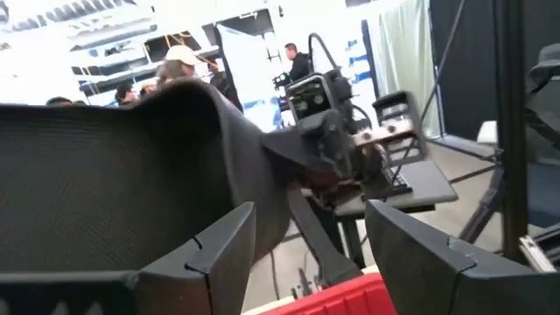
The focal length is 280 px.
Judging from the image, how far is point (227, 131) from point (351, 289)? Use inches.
~13.8 in
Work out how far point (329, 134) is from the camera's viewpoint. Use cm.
~22.8 cm
